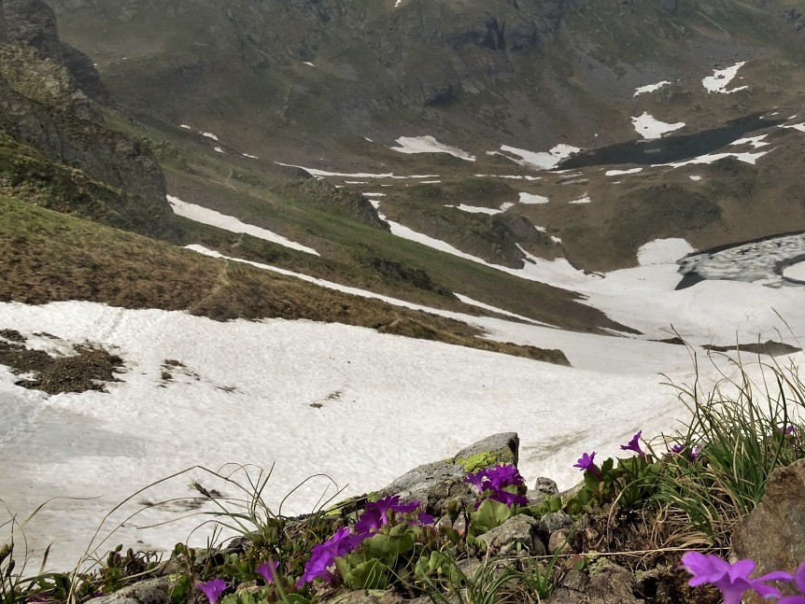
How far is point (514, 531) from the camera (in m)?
3.228
